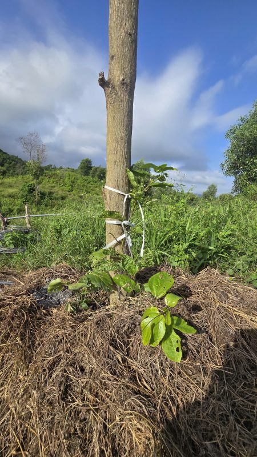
[INFO] the broad green leaf at column 172, row 344 physical width: 5.8 cm
[INFO] breadth of the young vine plant at column 128, row 269: 45.2 cm
[INFO] the broad green leaf at column 172, row 344 vs the young vine plant at column 128, row 269 nearer: the broad green leaf
[INFO] lens-to-white plastic tie at column 125, row 224 distance: 105.8 cm
